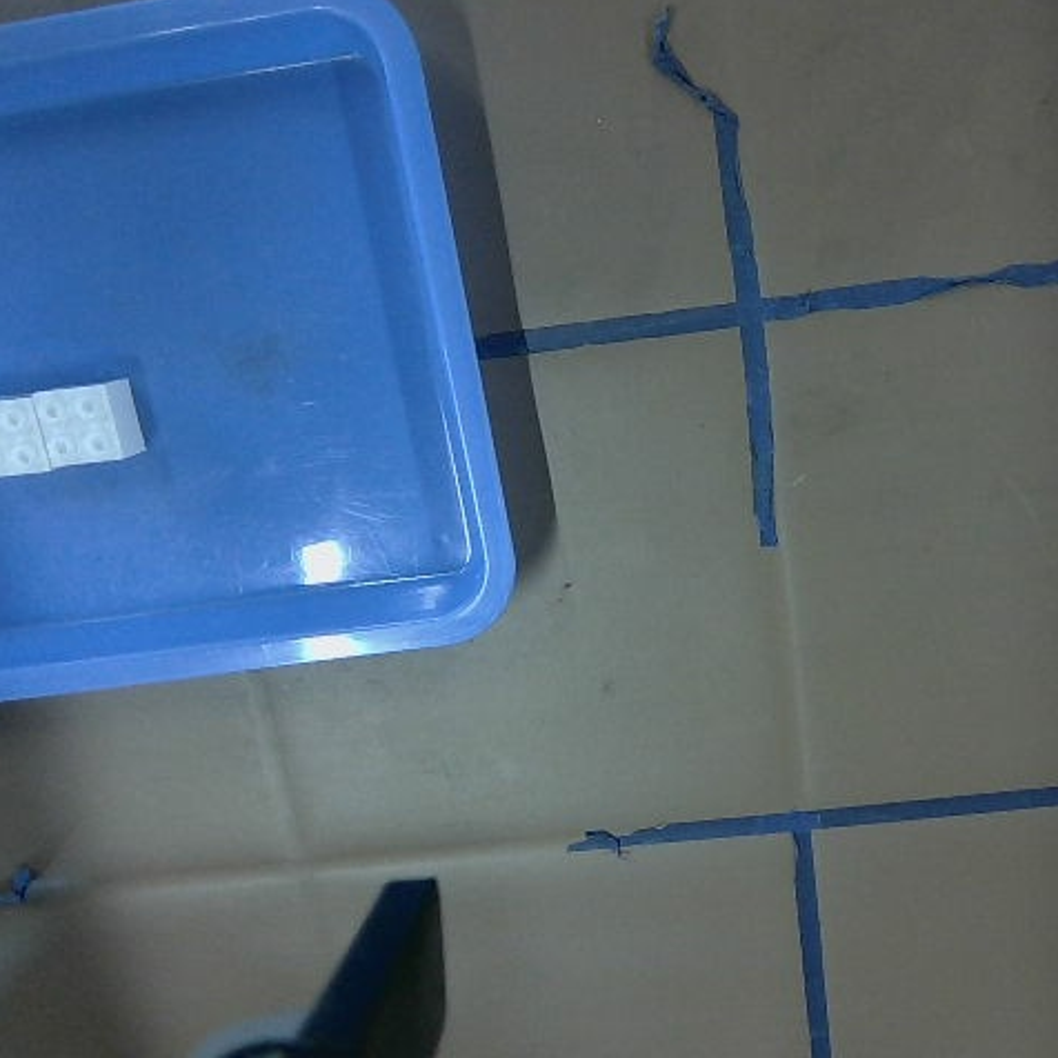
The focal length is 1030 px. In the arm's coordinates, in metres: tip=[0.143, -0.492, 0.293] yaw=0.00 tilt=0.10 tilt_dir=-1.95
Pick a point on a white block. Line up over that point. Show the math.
White block: at (5, 436)
Spot straight below the gripper: (726, 520)
Error right in the picture: about -0.301 m
Error up in the picture: about 0.046 m
Picture right, in the arm's axes = (cos(yaw), sin(yaw)) = (cos(0.00), sin(0.00)) = (1.000, 0.000)
Picture up, in the arm's axes = (-sin(yaw), cos(yaw)) = (0.000, 1.000)
Move = error right * picture right + error up * picture up = -0.301 * (1.000, 0.000) + 0.046 * (0.000, 1.000) = (-0.301, 0.046) m
Goal = tip + move = (0.143, -0.492) + (-0.301, 0.046) = (-0.158, -0.446) m
Distance to move = sqrt((-0.301)^2 + 0.046^2) = 0.304 m
Lined up before the move (within 0.02 m)? 0.304 >= 0.02, so no
